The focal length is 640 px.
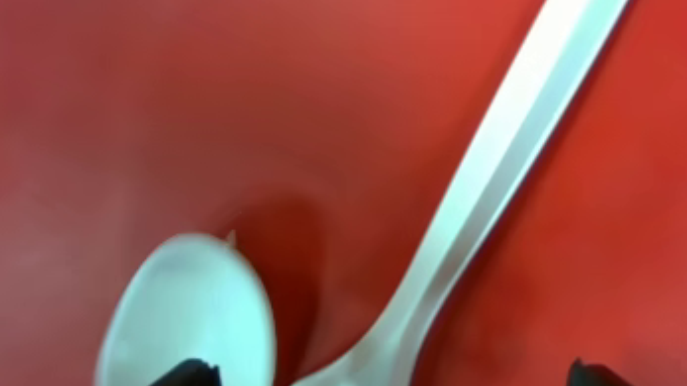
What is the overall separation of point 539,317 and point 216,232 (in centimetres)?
6.4

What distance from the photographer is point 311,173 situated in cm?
12.3

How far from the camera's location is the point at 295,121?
0.122m

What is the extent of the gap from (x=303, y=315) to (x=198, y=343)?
20mm

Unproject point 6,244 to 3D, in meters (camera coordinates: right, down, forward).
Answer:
(-0.073, 0.011, 0.146)

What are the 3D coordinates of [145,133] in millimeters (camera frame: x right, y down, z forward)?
(-40, -12, 132)

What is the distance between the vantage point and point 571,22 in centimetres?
10.1

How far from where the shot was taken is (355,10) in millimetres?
116

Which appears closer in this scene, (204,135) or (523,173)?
(523,173)

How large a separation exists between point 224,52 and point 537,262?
71mm

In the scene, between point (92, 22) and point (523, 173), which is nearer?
point (523, 173)

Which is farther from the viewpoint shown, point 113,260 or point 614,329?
point 113,260

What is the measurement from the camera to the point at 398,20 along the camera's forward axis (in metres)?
0.114

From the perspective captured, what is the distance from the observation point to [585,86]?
10.6 centimetres

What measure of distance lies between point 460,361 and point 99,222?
0.259 feet

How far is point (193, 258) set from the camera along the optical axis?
121 millimetres

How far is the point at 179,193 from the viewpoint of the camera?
132 mm

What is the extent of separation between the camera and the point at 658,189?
106mm

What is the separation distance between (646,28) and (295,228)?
0.238 feet

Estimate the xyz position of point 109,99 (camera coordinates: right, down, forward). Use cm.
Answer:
(-4.7, -1.9, 13.3)
